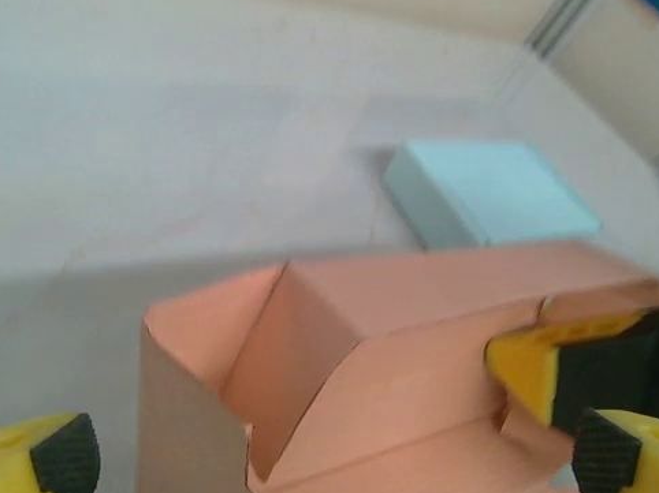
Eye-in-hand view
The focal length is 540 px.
Which one's nearer, point (327, 77) or point (300, 217)?
Answer: point (300, 217)
Next: depth of point (334, 45) minus depth of point (196, 152).
Answer: 0.188 meters
which is nearer, point (644, 449) or point (235, 175)
Answer: point (644, 449)
Camera distance of point (397, 216)?
Answer: 0.397 meters
